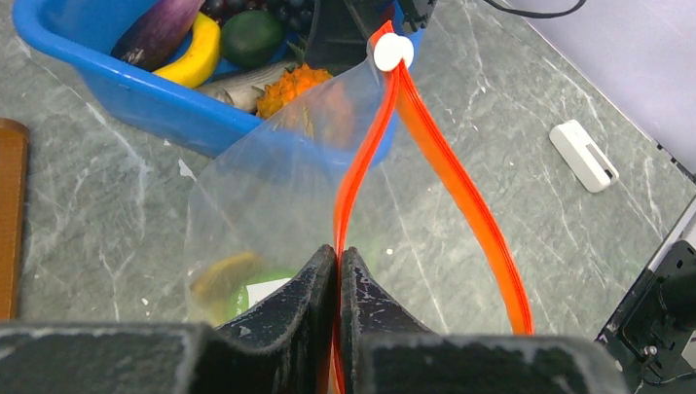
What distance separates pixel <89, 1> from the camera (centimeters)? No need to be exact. 38 cm, roughly.
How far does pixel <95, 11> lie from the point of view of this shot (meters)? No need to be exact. The depth is 0.39 m.
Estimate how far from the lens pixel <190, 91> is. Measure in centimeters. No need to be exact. Its depth is about 33 cm.
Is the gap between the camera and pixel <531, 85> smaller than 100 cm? yes
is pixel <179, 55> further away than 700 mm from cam no
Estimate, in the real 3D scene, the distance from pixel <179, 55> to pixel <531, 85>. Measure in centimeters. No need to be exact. Looks like 49 cm.
